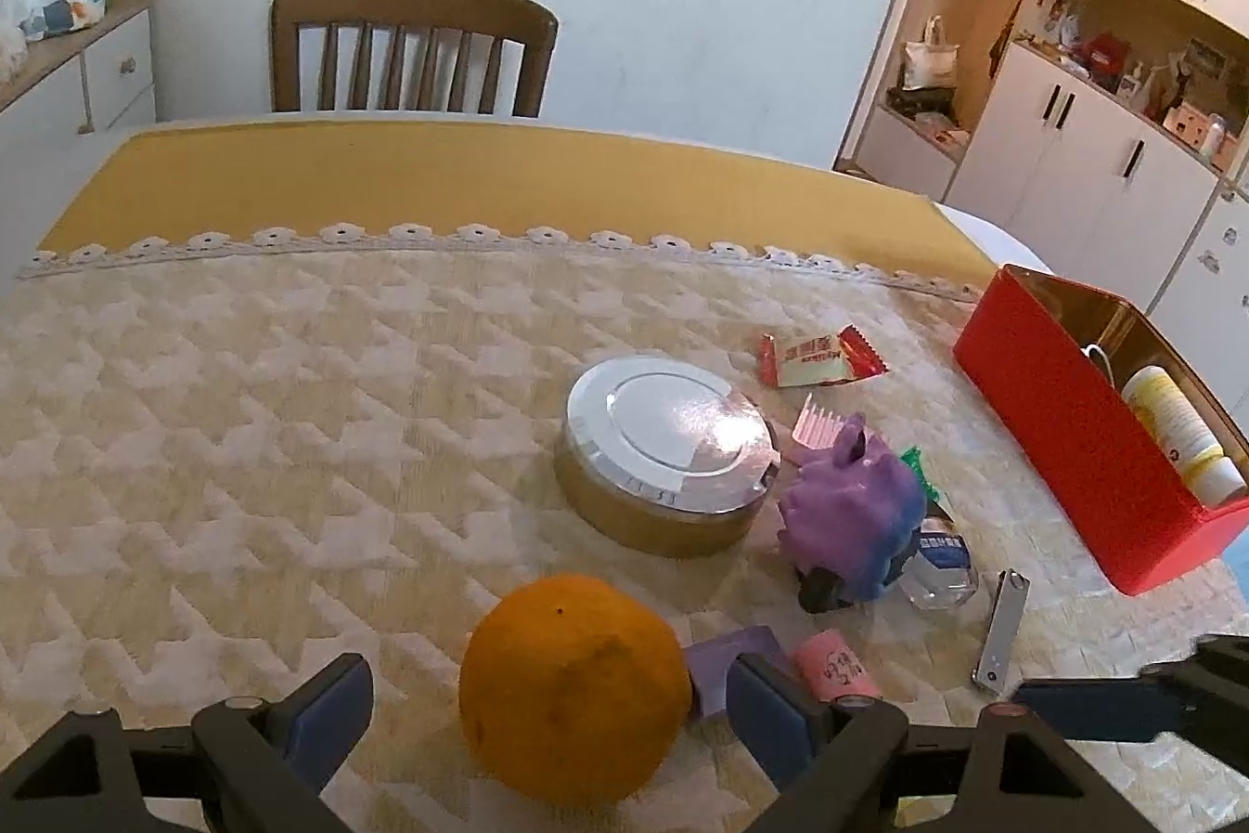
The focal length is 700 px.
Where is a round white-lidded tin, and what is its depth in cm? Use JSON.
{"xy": [668, 460], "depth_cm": 21.6}
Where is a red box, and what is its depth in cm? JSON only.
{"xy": [1142, 527], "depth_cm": 23.1}
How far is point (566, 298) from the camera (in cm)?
30.8
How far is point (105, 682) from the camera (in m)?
0.16
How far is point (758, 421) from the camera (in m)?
0.24
